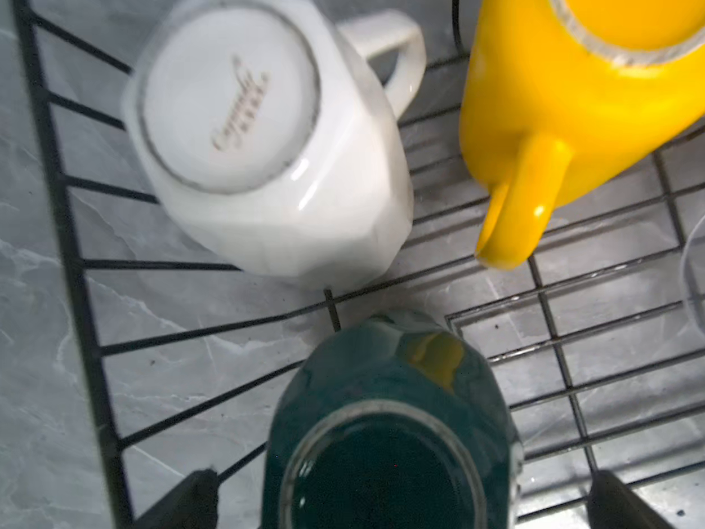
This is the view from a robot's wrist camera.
### If a robot that mixes up left and right were told to grab the one on the right in this view, which of the white mug at (262, 112) or the yellow mug at (618, 23) would it grab?
A) the white mug B) the yellow mug
A) the white mug

### In a y-up frame laid over the photo, is the y component of the offset vector from the white mug at (262, 112) toward the yellow mug at (618, 23) positive or negative?
A) positive B) negative
A) positive

### If the two objects switched spots, which would shift right in the camera's view, the white mug at (262, 112) or the yellow mug at (618, 23)?
A) the yellow mug B) the white mug
B) the white mug

